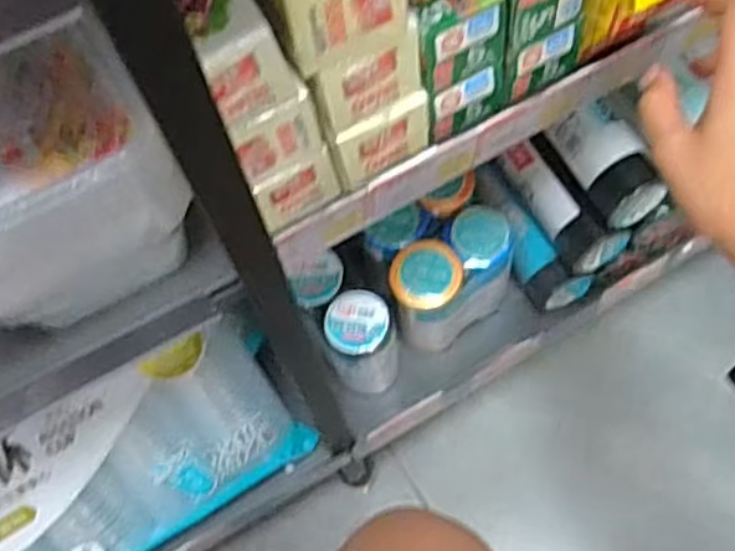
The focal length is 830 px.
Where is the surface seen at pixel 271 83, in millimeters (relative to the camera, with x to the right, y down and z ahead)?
(-40, -81, 357)

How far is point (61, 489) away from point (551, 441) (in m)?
0.459

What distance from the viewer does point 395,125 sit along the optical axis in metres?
0.431

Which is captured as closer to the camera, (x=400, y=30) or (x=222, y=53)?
(x=222, y=53)

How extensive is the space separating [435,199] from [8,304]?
36.2 cm

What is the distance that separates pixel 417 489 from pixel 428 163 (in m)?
0.467

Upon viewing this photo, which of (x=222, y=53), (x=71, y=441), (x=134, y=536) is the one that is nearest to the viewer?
(x=222, y=53)

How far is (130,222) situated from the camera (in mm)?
379

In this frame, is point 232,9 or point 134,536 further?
point 134,536

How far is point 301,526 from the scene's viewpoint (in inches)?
31.78

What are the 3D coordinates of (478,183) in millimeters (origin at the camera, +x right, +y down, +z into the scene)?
(95, -79, 705)

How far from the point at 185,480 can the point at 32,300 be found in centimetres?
27.6

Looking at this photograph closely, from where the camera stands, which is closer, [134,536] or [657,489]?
[134,536]

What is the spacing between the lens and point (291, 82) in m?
0.366

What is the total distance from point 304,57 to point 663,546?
633mm

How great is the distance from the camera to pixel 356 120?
1.343ft

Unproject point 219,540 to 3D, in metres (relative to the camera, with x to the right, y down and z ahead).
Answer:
(-0.123, 0.221, 0.701)

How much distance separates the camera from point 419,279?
63.5cm

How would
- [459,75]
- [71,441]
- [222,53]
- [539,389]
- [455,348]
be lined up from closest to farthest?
[222,53] < [459,75] < [71,441] < [455,348] < [539,389]

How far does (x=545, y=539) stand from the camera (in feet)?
2.643

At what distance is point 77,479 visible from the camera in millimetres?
598

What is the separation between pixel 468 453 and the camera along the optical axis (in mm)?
836
